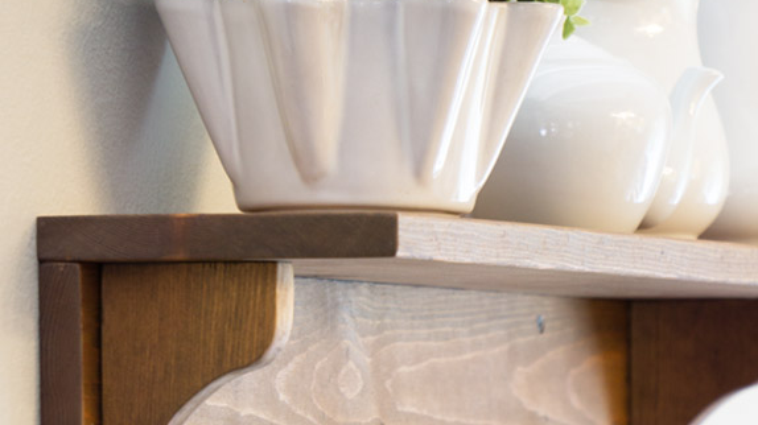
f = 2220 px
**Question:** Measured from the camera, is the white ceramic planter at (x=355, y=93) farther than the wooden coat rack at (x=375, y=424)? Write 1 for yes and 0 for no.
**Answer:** 0

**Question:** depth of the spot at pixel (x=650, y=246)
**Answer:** 107.6 centimetres

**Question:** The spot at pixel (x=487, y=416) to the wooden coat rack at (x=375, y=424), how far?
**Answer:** 9.4 centimetres

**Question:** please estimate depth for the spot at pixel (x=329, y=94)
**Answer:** 98.4 centimetres

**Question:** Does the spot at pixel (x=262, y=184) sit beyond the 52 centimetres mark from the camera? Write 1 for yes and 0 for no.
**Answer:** 1

